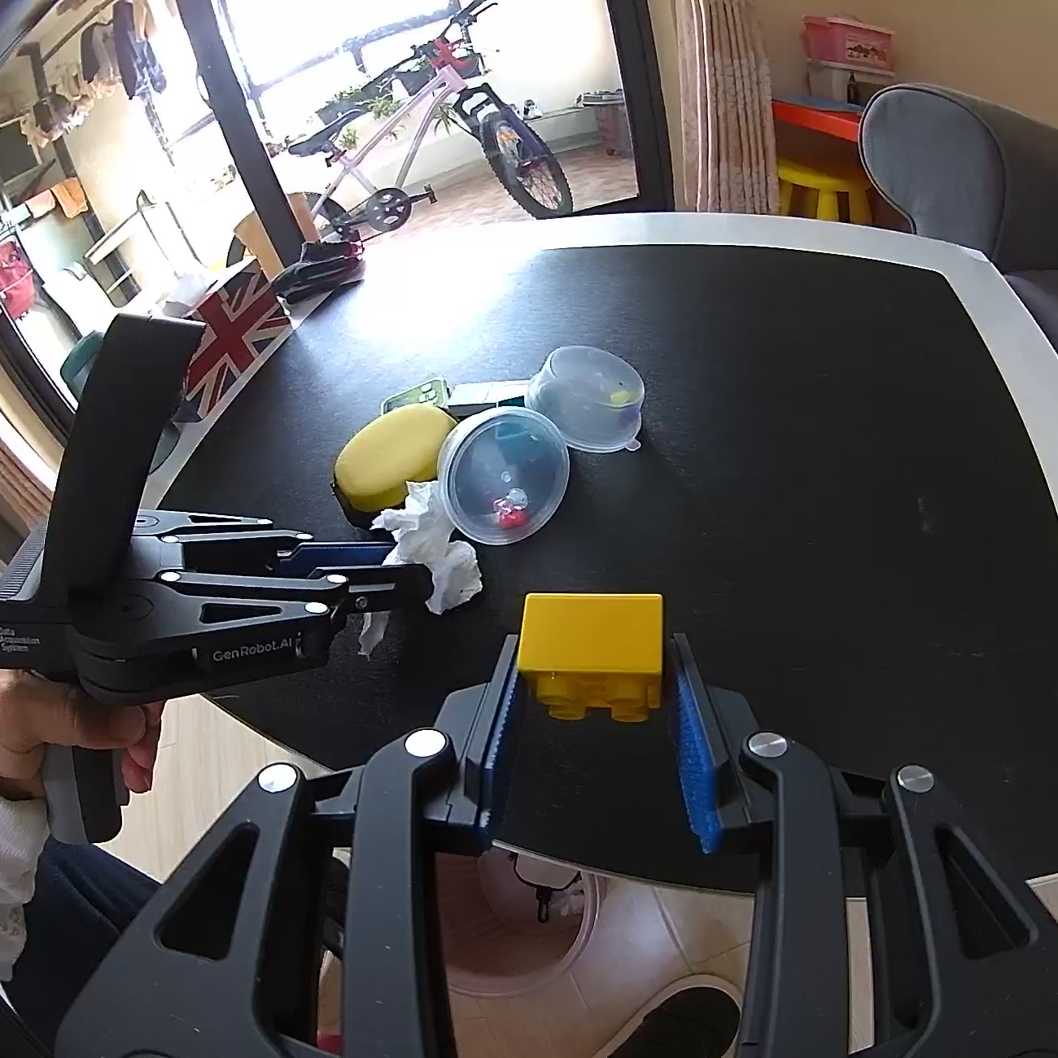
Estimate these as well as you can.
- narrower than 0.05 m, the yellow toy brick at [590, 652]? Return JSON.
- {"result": true}
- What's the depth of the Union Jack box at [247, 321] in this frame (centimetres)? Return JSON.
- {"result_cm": 40.7}
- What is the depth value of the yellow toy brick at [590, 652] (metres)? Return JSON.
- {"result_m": 0.106}
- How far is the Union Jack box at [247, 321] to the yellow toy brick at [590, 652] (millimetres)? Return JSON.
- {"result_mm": 535}
